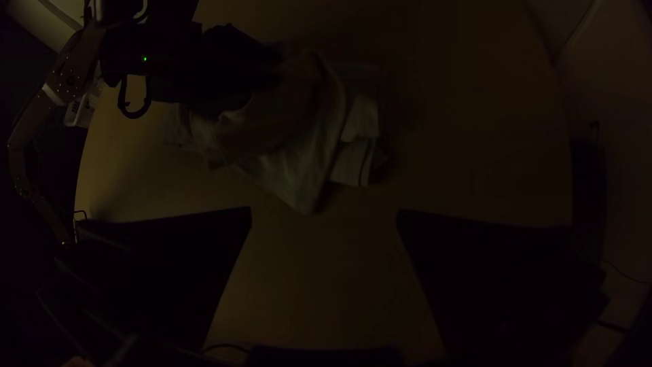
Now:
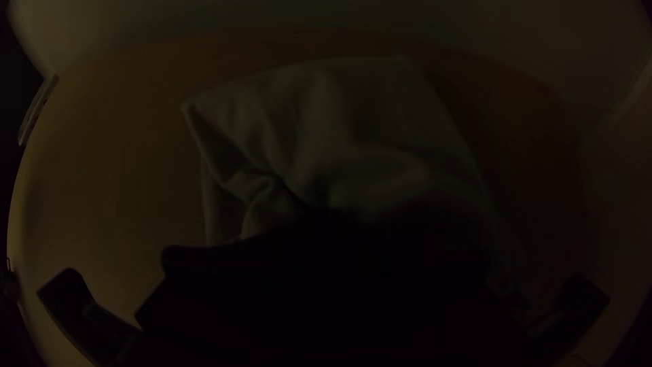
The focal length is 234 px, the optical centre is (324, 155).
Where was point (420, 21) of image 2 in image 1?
out of view
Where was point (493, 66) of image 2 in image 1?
out of view
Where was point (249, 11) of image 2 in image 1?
out of view
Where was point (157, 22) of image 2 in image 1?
out of view
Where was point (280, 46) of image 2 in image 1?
out of view
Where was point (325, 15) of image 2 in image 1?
out of view
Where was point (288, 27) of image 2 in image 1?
out of view
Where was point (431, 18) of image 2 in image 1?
out of view
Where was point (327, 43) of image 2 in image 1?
out of view
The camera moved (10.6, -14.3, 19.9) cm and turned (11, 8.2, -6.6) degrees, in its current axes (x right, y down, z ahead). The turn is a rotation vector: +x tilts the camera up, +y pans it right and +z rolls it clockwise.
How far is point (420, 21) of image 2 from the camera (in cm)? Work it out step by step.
In image 1: out of view, so can't triangulate
Depth ~ 21.8 cm
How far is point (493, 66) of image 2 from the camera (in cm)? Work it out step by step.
In image 1: out of view, so can't triangulate
Depth ~ 18.1 cm
